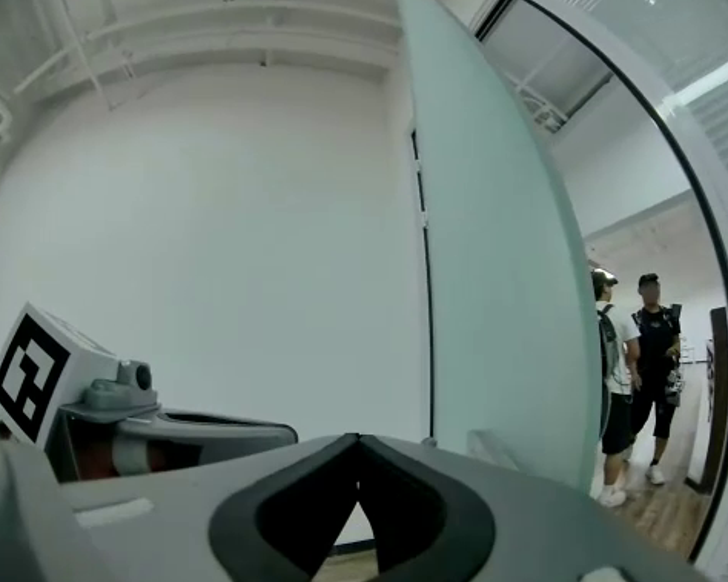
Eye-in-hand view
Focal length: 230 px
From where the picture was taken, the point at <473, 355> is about 0.650 m away.
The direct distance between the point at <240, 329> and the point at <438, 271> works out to 0.817 m.
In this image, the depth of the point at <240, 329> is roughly 0.859 m.
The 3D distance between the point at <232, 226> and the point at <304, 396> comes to 0.817 m.
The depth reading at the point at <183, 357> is 0.769 m.
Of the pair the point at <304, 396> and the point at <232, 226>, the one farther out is the point at <232, 226>.
